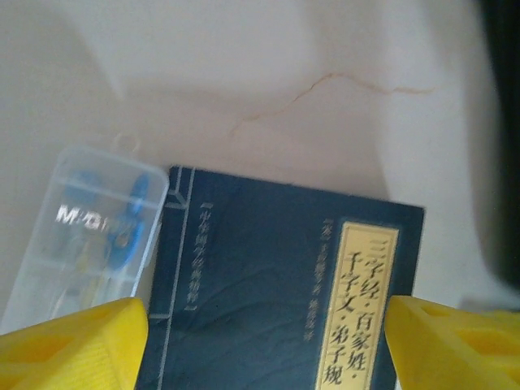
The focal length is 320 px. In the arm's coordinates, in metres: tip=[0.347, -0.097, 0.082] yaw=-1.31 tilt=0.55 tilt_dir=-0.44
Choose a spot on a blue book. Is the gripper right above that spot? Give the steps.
Blue book: pixel (277, 276)
Where the gripper would land: (221, 268)
Error right in the image: about 0.028 m
Error up in the image: about -0.007 m
Image right, in the arm's axes = (cos(yaw), sin(yaw)) = (cos(-1.31), sin(-1.31)) = (0.258, -0.966)
Image up, in the arm's axes = (-sin(yaw), cos(yaw)) = (0.966, 0.258)
Move = error right * image right + error up * image up = 0.028 * (0.258, -0.966) + (-0.007) * (0.966, 0.258) = (0.000, -0.029) m
New position = tip + move = (0.347, -0.097) + (0.000, -0.029) = (0.347, -0.126) m
Length of the move = sqrt(0.000^2 + (-0.029)^2) = 0.029 m
Lined up (within 0.02 m)? 0.029 >= 0.02, so no
